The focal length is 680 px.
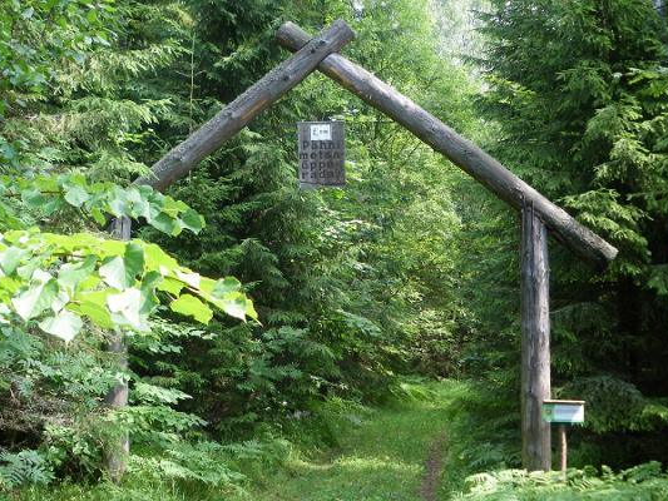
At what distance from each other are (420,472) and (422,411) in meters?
5.97

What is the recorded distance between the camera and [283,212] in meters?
10.4

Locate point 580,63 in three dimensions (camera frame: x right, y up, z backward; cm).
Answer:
(277, 211, -759)

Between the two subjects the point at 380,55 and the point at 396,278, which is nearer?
the point at 396,278

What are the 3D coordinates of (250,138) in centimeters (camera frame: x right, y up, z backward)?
(-129, 172, -1039)

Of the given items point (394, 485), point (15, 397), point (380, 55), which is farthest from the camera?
point (380, 55)

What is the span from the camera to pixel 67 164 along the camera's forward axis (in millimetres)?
7235

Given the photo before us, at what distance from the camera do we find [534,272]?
680cm

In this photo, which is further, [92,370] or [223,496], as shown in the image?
[223,496]

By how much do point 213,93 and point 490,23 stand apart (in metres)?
4.91

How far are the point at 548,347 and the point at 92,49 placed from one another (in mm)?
5221

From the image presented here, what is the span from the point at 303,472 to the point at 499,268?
395cm

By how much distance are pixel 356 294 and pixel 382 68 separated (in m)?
10.8

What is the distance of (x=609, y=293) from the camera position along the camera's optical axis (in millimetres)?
8116

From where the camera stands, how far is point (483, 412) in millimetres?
10798

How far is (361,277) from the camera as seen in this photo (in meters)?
15.0

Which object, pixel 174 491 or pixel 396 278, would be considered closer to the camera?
pixel 174 491

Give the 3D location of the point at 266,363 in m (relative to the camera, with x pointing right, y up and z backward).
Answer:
(-0.96, -1.61, -9.63)

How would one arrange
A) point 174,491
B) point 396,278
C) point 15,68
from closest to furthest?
point 15,68
point 174,491
point 396,278

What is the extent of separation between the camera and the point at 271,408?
10.3 meters

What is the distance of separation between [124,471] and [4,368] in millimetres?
2121

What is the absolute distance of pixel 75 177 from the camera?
182 cm

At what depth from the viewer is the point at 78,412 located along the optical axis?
6081 mm
